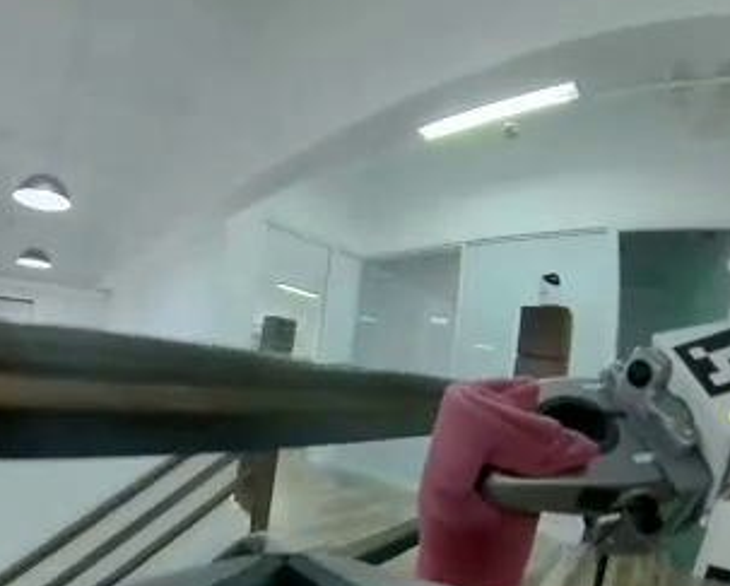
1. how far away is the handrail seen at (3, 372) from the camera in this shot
0.4 feet
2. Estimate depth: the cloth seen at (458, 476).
0.6 feet
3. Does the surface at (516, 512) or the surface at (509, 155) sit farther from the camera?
The surface at (509, 155)
